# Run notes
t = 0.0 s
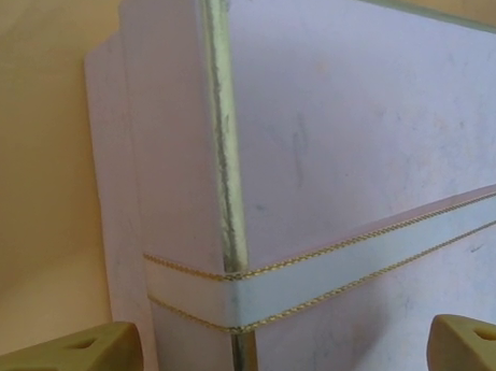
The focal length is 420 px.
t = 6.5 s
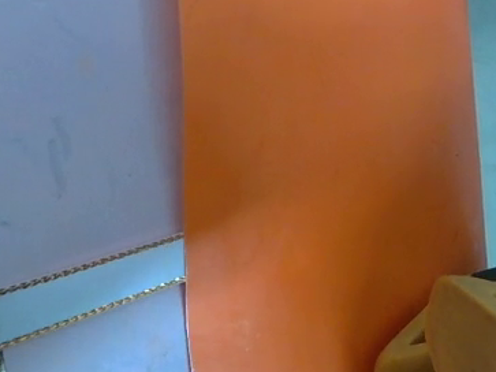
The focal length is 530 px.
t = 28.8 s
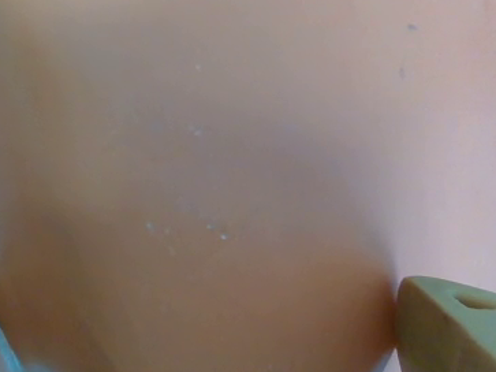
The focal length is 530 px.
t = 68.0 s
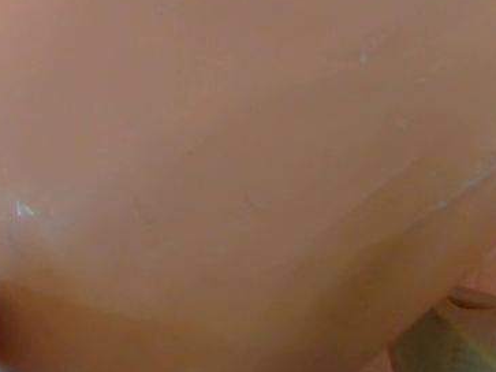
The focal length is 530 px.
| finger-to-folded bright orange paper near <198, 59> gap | 4 cm. |
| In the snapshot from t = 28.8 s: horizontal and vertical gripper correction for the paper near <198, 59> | 0 cm to the right, 4 cm up. |
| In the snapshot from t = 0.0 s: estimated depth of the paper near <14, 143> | 11 cm. |
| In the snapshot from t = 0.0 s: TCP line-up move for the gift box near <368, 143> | 2 cm to the right, 4 cm up. |
